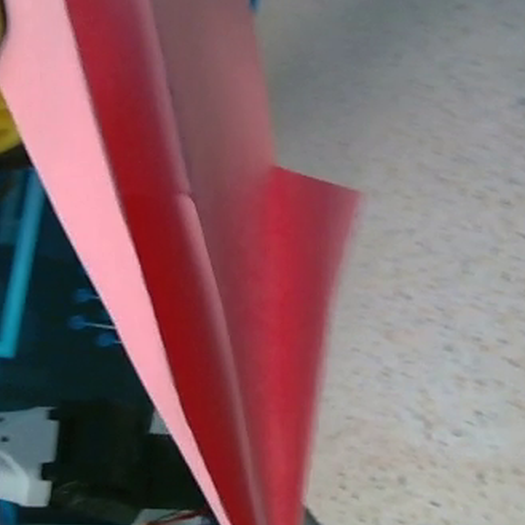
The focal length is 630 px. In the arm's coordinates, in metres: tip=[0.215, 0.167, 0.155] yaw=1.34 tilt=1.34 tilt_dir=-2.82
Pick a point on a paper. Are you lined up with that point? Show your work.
Paper: pixel (153, 94)
Where the gripper would land, going straight down: right of the image
Gap right in the image ≈ 0.005 m (measured parallel to the ground, though from here the point appears left of the landing spot)
Gap up in the image ≈ 0.061 m
Image right, in the arm's axes = (cos(yaw), sin(yaw)) = (cos(1.34), sin(1.34)) = (0.229, 0.973)
Image up, in the arm's axes = (-sin(yaw), cos(yaw)) = (-0.973, 0.229)
Move = gap right × image right + gap up × image up = 0.005 × (0.229, 0.973) + 0.061 × (-0.973, 0.229) = (-0.058, 0.019) m
New position = tip + move = (0.215, 0.167) + (-0.058, 0.019) = (0.157, 0.186) m
Distance to move = √((-0.058)² + 0.019²) = 0.061 m
Lined up (within 0.02 m)? 0.061 ≥ 0.02, so no
